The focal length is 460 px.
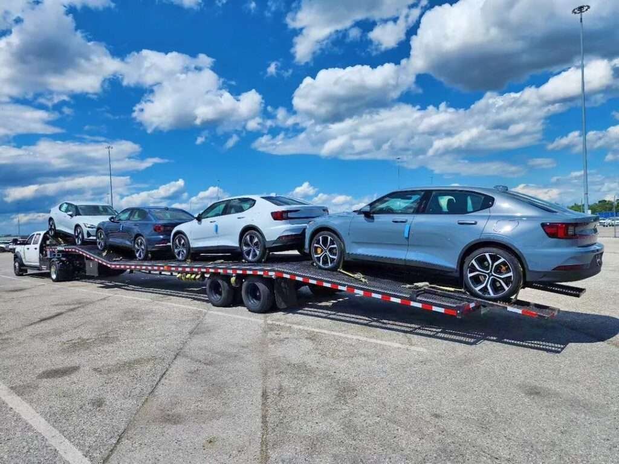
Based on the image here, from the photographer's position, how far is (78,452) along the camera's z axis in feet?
10.9

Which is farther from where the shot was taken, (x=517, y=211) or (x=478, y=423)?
(x=517, y=211)

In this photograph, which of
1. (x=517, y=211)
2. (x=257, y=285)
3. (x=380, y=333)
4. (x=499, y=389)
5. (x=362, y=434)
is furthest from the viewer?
(x=257, y=285)

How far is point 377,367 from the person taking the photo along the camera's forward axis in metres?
5.09

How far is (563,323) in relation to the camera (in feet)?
23.0

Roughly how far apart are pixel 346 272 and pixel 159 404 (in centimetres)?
380

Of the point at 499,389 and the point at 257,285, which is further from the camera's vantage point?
the point at 257,285

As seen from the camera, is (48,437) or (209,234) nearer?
(48,437)

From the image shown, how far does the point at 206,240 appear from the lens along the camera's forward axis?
30.5 ft

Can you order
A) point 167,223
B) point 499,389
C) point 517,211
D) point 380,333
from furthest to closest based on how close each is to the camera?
point 167,223 > point 380,333 > point 517,211 > point 499,389

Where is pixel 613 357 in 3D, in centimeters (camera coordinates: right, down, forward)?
(350, 145, 527)

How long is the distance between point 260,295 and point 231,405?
3978 mm

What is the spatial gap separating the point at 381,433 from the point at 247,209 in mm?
5453

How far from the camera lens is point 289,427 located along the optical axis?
3670 millimetres

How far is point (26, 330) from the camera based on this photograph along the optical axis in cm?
744

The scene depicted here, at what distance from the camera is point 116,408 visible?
13.5 feet

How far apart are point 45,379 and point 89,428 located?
65.0 inches

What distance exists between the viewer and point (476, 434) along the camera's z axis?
3510 millimetres

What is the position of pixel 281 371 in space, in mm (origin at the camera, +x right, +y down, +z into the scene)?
(-304, 1539, 5051)

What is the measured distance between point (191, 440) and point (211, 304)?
588cm

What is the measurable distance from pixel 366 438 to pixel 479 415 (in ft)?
3.48

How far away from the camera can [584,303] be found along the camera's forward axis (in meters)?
8.41

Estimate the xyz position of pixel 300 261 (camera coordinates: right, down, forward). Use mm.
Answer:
(-174, 556, 8500)
